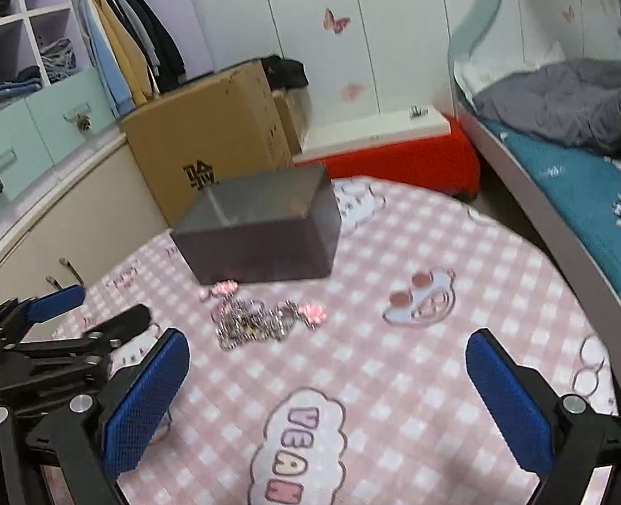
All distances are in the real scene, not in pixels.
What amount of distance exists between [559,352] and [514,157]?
0.970 meters

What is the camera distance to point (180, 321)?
315 millimetres

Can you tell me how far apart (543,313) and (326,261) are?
186 millimetres

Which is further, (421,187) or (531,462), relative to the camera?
(421,187)

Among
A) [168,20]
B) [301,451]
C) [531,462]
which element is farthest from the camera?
[168,20]

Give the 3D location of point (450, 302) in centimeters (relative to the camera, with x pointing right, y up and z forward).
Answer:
(10.6, -3.9, 24.5)

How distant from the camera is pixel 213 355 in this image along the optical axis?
27.2 centimetres

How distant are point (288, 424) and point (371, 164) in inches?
50.39

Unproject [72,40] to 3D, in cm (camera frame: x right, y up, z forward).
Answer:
(-89.6, 75.8, 86.0)

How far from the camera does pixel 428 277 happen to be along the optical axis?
27.1 centimetres

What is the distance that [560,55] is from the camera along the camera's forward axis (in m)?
1.144

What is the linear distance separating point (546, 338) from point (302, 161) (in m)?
1.314

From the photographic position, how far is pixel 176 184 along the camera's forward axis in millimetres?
1090

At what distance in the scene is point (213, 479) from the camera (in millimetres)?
184

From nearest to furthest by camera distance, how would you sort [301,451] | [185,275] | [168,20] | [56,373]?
[56,373]
[301,451]
[185,275]
[168,20]

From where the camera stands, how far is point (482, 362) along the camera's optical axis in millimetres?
95

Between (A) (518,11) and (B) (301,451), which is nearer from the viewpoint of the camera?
(B) (301,451)

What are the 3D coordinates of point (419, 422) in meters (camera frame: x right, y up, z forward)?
(0.064, -0.103, 0.183)

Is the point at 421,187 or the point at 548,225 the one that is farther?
the point at 421,187

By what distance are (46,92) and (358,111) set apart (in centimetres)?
136.3

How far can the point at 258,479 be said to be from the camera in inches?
7.07

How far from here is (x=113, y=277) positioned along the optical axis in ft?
1.367

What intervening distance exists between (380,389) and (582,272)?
702mm
